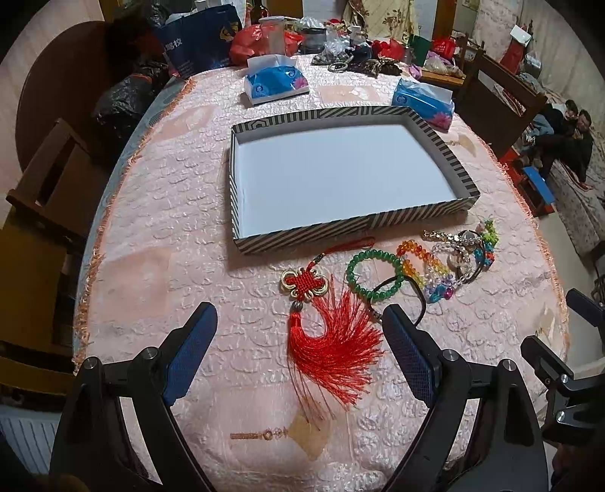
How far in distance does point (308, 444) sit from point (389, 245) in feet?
0.774

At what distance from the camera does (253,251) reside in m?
0.261

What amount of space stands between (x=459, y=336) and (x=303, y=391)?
0.183m

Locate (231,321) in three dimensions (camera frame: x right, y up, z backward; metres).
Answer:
(-0.071, -0.077, -0.232)

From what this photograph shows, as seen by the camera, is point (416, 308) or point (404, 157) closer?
point (416, 308)

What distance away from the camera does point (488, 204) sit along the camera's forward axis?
0.920 ft

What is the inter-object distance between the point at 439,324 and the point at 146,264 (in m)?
0.371

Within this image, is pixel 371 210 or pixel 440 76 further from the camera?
pixel 440 76

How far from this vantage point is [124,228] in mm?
300

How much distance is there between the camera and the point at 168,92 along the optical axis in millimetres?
562

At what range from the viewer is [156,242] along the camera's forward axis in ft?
0.931

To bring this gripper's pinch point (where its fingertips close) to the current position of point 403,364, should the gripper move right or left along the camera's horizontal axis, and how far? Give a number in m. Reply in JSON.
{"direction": "right", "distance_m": 0.047}

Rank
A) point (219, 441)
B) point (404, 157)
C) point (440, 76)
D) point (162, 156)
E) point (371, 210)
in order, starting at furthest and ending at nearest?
point (440, 76) → point (162, 156) → point (404, 157) → point (371, 210) → point (219, 441)

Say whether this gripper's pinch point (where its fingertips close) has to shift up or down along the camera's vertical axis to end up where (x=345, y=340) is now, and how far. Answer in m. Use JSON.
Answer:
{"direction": "down", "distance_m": 0.057}

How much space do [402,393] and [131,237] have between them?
0.410m

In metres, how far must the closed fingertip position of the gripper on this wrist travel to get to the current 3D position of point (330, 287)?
0.118

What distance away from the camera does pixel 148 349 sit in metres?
0.070

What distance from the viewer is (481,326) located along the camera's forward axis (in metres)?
0.205

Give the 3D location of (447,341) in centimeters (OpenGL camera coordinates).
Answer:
(16.3, -10.3, -20.4)

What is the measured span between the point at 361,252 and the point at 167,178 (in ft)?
1.085

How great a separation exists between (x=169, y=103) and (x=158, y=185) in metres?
0.382

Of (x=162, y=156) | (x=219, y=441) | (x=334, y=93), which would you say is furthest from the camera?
(x=334, y=93)

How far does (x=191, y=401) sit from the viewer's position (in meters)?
0.190

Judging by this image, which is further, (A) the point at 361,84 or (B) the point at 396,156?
(A) the point at 361,84

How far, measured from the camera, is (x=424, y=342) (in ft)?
0.261

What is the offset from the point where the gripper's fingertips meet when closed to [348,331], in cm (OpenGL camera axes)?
(4.9, -4.9, -9.0)

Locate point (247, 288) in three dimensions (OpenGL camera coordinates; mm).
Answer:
(-56, -44, -248)
